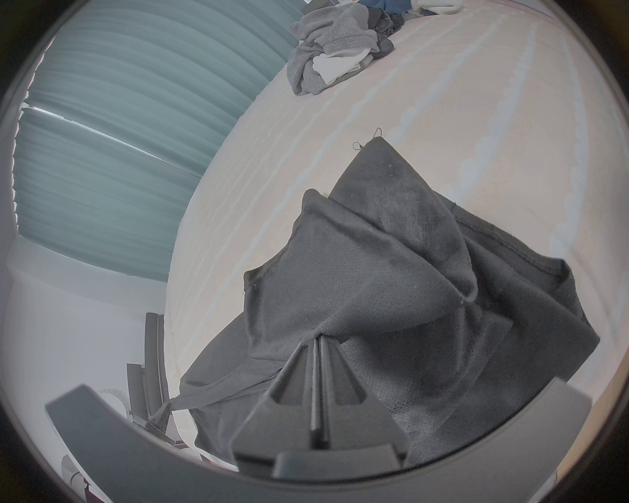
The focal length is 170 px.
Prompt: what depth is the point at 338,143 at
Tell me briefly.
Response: Looking through the camera, the point at 338,143 is about 17.2 centimeters away.

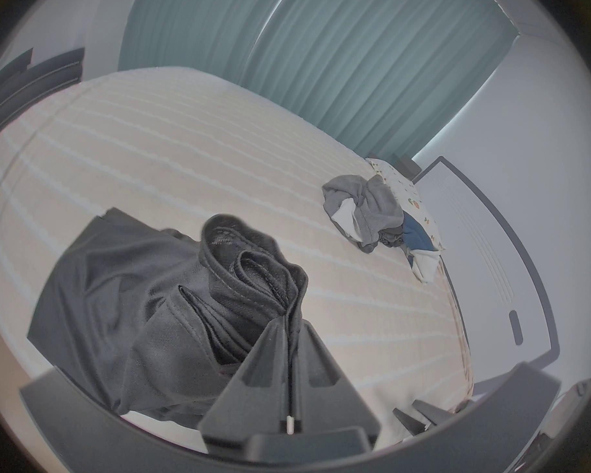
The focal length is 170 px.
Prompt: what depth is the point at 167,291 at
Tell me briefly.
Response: Looking through the camera, the point at 167,291 is about 14.4 centimeters away.

